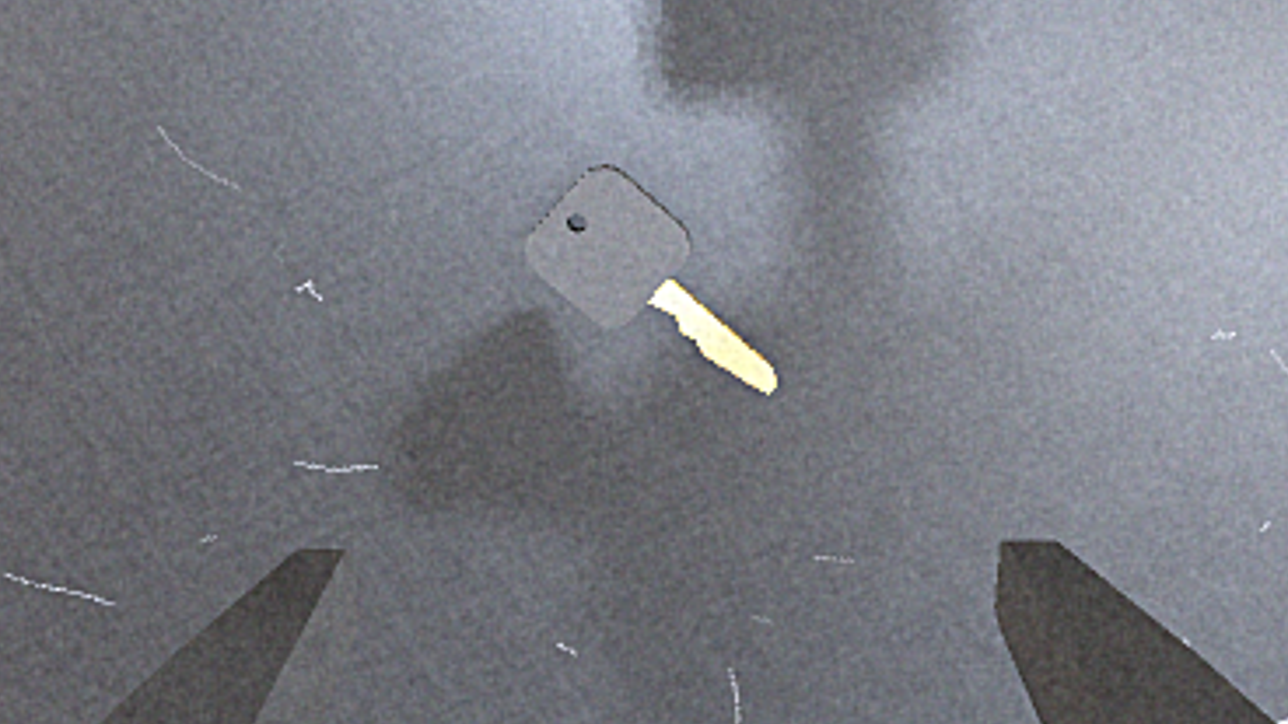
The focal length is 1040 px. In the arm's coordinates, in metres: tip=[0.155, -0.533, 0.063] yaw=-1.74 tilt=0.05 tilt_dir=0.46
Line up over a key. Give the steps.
Key: at (631, 267)
Where the gripper would land: (687, 255)
Offset right in the image ~ -0.012 m
Offset up in the image ~ -0.002 m
Image right, in the arm's axes = (cos(yaw), sin(yaw)) = (cos(-1.74), sin(-1.74)) = (-0.168, -0.986)
Image up, in the arm's axes = (-sin(yaw), cos(yaw)) = (0.986, -0.168)
Move = offset right * image right + offset up * image up = -0.012 * (-0.168, -0.986) + (-0.002) * (0.986, -0.168) = (0.000, 0.012) m
New position = tip + move = (0.155, -0.533) + (0.000, 0.012) = (0.155, -0.521) m
Length of the move = sqrt(0.000**2 + 0.012**2) = 0.012 m
Lined up already (within 0.02 m)? 0.012 < 0.02, so yes
